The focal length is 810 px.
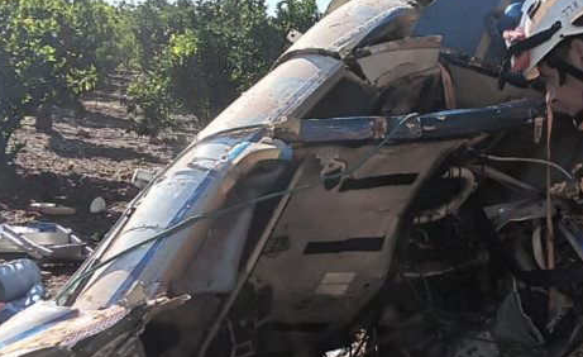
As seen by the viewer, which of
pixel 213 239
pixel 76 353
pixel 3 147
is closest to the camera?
pixel 76 353

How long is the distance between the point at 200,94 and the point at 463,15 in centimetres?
1095

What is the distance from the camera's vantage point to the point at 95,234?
342 inches

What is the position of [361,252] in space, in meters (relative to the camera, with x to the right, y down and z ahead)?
(0.34, 0.36, 3.91)

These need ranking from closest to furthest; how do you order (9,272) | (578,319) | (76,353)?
(76,353)
(578,319)
(9,272)

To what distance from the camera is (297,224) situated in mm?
3637

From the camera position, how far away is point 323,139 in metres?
3.28

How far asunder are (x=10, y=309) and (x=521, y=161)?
156 inches

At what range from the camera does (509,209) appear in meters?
3.94

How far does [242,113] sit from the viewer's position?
3.66 meters

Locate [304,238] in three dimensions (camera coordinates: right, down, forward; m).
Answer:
(0.06, 0.28, 3.70)

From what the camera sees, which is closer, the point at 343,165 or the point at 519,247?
the point at 343,165

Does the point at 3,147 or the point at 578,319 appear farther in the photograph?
the point at 3,147

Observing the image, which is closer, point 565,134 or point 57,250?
point 565,134

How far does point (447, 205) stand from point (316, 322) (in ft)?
2.86

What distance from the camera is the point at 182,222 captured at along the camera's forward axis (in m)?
3.11

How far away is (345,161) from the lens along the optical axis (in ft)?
11.2

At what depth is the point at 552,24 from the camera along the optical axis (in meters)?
2.33

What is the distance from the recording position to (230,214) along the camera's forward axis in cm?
319

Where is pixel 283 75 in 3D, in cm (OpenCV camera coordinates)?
(-4, -50, 394)

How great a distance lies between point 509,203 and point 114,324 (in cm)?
215

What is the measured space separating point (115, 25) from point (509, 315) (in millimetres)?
22723

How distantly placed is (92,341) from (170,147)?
14.1 m
